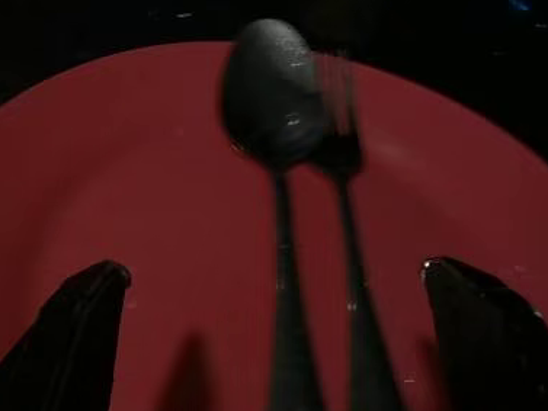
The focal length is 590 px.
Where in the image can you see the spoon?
[274,138]

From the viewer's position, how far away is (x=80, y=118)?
0.604 ft

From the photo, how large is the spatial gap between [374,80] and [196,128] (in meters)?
0.066

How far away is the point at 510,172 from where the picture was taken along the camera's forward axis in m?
0.200

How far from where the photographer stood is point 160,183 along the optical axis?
7.25 inches

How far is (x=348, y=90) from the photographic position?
0.214 m

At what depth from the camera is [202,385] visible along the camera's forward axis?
0.139 m

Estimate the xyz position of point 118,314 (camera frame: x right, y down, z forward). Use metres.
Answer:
(-0.029, 0.020, 0.109)

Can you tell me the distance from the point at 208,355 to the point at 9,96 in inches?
4.71

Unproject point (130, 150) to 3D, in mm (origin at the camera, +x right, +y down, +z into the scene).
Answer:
(-47, -18, 190)

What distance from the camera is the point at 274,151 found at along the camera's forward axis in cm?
19.0

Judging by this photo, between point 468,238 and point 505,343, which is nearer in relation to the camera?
point 505,343

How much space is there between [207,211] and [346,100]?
6.9 cm

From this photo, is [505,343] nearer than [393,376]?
Yes

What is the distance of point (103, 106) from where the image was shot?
190 millimetres

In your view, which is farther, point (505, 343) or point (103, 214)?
point (103, 214)

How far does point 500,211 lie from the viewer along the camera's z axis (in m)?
0.194

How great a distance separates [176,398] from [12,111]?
0.325 feet
